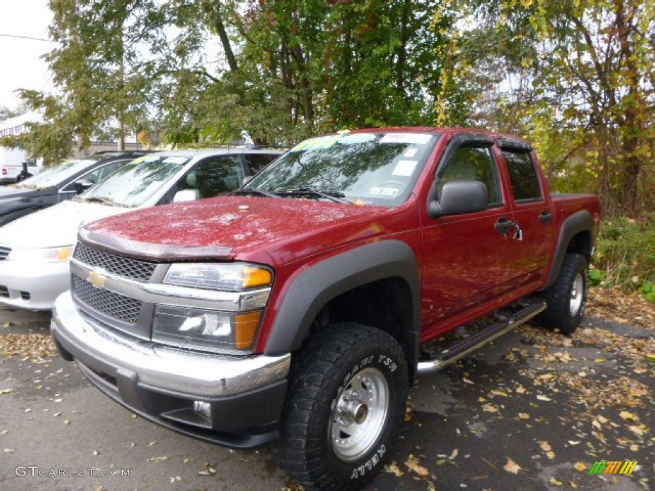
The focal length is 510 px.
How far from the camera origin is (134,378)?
223cm

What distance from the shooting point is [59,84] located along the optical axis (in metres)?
11.7

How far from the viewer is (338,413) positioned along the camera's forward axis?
2598 millimetres

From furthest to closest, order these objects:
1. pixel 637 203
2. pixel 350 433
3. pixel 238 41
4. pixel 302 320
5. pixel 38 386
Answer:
1. pixel 238 41
2. pixel 637 203
3. pixel 38 386
4. pixel 350 433
5. pixel 302 320

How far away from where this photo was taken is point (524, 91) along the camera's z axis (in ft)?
25.9

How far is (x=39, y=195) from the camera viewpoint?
24.2 feet

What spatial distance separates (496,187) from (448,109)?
18.4 ft

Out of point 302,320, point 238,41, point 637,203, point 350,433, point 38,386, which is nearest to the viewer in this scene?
point 302,320

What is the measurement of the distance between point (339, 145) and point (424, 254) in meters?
1.22

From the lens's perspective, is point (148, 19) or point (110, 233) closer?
point (110, 233)

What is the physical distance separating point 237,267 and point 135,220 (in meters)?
0.99

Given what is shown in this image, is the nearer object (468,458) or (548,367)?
(468,458)

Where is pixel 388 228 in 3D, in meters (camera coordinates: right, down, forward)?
(0.33, -0.09, 2.76)

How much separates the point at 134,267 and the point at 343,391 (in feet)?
3.86

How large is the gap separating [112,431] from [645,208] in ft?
26.4

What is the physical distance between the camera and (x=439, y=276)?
10.2 ft

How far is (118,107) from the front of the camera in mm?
9875

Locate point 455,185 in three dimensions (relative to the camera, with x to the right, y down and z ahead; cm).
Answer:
(73, -34, 293)

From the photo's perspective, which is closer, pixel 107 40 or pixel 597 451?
pixel 597 451

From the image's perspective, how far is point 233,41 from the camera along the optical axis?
12.3m

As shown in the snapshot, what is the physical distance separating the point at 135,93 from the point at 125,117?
0.49 meters

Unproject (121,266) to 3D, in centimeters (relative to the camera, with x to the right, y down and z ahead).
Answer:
(-101, 11, 251)

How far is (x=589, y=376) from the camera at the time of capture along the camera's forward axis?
13.7ft
